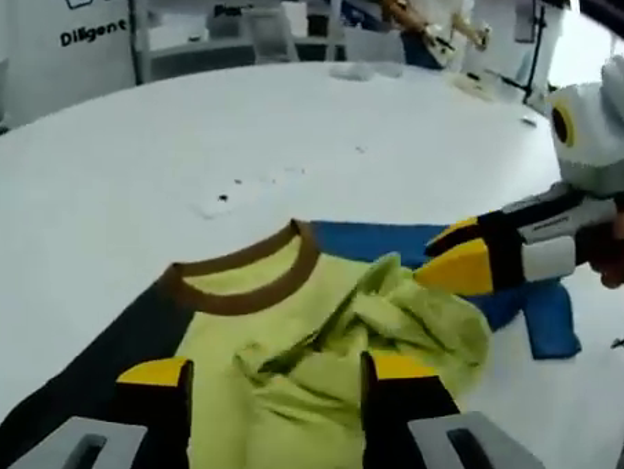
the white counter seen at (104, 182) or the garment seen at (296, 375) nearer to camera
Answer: garment
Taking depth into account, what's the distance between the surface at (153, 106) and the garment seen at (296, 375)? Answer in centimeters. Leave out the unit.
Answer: 58.0
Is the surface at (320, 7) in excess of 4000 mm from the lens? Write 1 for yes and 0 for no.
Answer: 0
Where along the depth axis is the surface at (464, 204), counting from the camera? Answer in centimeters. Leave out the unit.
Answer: 36.8
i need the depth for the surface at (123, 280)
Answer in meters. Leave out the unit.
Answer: 0.213
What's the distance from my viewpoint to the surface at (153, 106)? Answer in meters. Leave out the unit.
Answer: 0.500
